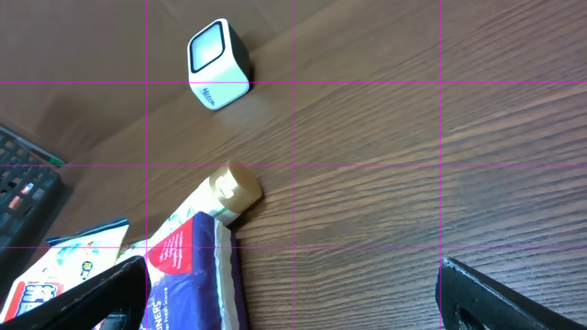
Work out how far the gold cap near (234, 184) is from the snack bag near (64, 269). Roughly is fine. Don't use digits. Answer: Twenty-two centimetres
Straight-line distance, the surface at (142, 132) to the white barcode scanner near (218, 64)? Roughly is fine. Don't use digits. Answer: Thirty-one centimetres
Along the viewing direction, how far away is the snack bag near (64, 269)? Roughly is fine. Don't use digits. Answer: Thirty-one centimetres
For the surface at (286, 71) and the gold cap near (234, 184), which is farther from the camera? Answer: The surface at (286, 71)
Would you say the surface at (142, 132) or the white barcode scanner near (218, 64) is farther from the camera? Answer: The surface at (142, 132)
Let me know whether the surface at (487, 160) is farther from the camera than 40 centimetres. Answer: No
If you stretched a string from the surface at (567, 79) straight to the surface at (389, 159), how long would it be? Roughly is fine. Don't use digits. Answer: Thirteen centimetres
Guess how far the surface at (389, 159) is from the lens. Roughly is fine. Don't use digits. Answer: Twenty-four centimetres
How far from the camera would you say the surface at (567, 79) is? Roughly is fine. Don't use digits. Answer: Twenty centimetres
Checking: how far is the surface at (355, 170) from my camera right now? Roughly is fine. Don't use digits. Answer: Twenty-six centimetres
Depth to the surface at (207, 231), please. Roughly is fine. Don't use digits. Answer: Twenty-four centimetres
